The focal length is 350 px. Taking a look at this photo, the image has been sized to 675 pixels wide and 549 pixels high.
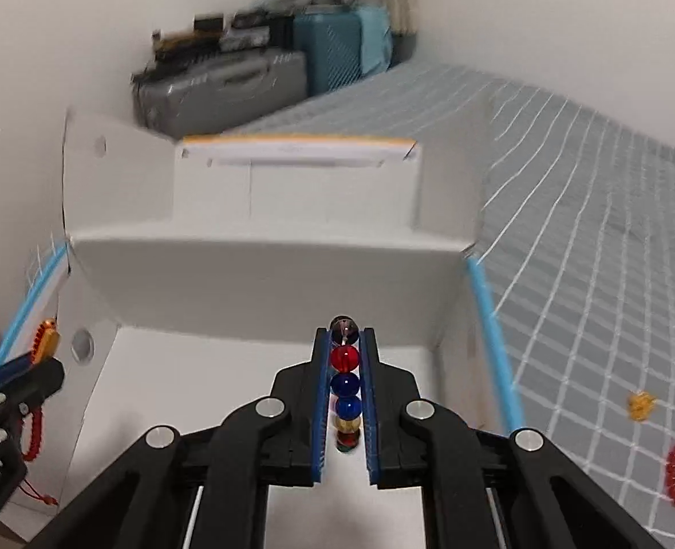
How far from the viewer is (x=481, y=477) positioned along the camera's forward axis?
0.172 ft

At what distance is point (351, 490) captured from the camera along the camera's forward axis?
0.224m

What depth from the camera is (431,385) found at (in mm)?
286

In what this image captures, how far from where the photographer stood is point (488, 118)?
0.219 metres

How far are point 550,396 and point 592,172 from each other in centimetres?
63.6

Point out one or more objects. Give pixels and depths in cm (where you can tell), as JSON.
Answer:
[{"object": "checked bedspread", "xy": [626, 253], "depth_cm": 43.3}, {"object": "coloured bead bracelet", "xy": [345, 385]}]

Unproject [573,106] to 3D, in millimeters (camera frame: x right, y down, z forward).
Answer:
(736, -514, 825)

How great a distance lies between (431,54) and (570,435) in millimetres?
1285

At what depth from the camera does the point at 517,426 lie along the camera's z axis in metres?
0.145

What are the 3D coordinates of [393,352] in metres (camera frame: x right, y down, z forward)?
(0.050, 0.071, 0.311)

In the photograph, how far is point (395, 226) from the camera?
0.454 meters

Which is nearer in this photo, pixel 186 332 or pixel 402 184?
pixel 186 332

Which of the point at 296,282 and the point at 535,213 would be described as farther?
the point at 535,213

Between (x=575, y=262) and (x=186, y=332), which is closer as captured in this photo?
(x=186, y=332)

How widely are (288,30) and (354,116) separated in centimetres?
38.5

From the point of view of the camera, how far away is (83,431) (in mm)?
239

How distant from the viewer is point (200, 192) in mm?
453

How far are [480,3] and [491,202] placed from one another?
0.880 meters
